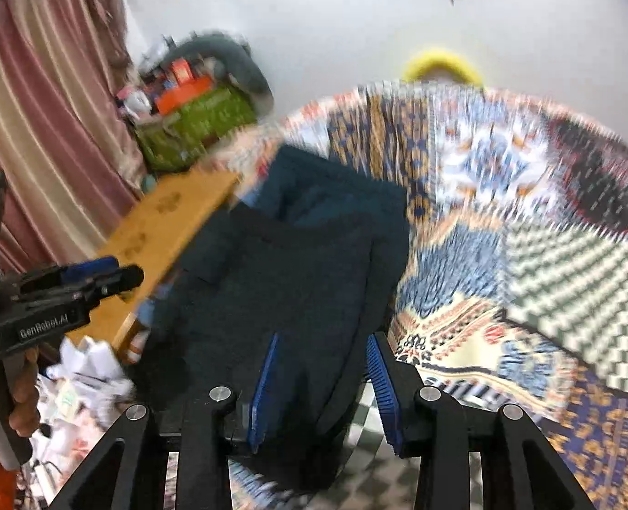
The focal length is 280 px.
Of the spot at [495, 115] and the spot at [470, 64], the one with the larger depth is the spot at [470, 64].
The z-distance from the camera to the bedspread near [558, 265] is 19.7 cm.
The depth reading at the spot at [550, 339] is 14.4 cm.
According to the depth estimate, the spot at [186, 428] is 5.8 cm from the camera.
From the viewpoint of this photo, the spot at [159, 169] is 145.3 cm away.
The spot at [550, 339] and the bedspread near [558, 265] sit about 9.7 cm from each other.
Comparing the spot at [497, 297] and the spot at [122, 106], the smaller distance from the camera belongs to the spot at [497, 297].
